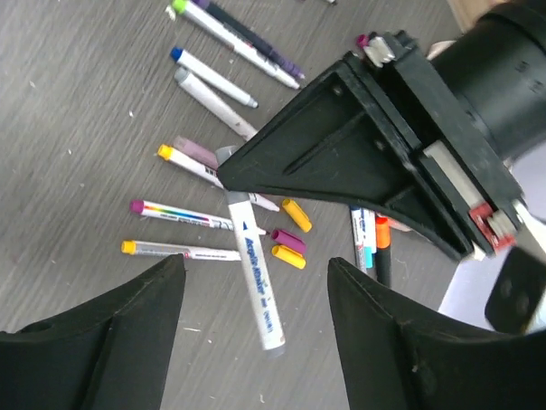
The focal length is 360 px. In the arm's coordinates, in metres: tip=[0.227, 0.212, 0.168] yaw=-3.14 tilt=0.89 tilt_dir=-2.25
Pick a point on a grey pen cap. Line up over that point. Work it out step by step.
Grey pen cap: pixel (181, 74)
Spot straight below the gripper: (135, 211)
Error right in the picture ~ 0.039 m
Error up in the picture ~ 0.098 m
Picture right, in the arm's axes = (cos(yaw), sin(yaw)) = (cos(-3.14), sin(-3.14)) = (-1.000, -0.002)
Picture up, in the arm's axes = (-sin(yaw), cos(yaw)) = (0.002, -1.000)
Move = error right * picture right + error up * picture up = 0.039 * (-1.000, -0.002) + 0.098 * (0.002, -1.000) = (-0.039, -0.098) m
Goal = tip + move = (0.227, 0.212) + (-0.039, -0.098) = (0.188, 0.114) m
Length of the move = sqrt((-0.039)**2 + (-0.098)**2) = 0.105 m
Lined up to begin with (within 0.02 m)? 0.105 >= 0.02, so no
